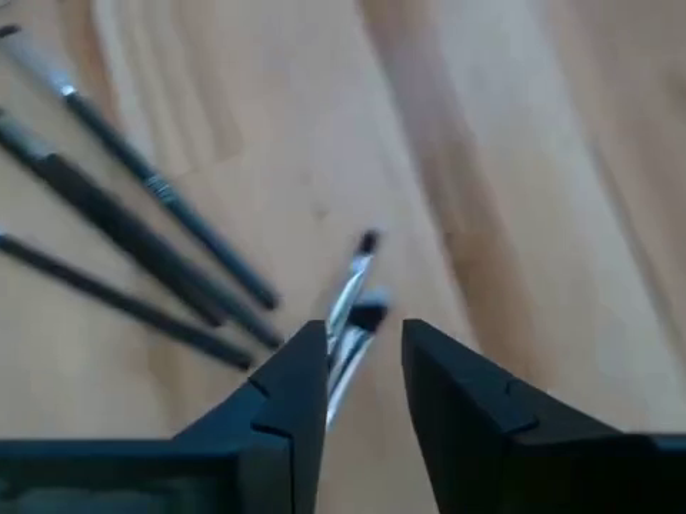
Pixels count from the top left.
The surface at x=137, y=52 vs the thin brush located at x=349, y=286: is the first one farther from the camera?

Yes.

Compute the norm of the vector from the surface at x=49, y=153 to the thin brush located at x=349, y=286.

11.8 centimetres.

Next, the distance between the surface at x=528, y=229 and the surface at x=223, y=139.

9.5 centimetres.

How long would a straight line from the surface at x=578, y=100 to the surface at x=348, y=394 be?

10.1 centimetres.

